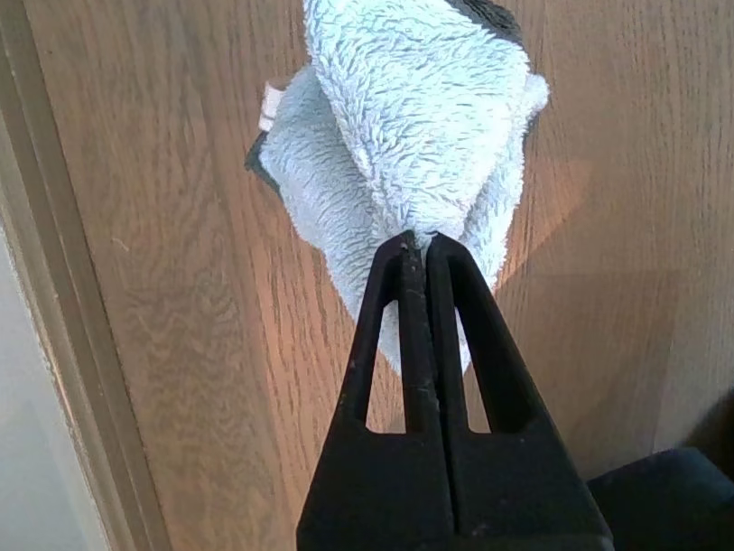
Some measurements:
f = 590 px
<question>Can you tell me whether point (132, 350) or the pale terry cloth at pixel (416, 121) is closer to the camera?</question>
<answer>Comparing point (132, 350) with the pale terry cloth at pixel (416, 121), the nearer to the camera is the pale terry cloth at pixel (416, 121).</answer>
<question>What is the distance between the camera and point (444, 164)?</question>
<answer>From the viewpoint of this photo, point (444, 164) is 138 mm away.</answer>
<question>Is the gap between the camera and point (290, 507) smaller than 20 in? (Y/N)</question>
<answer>N</answer>
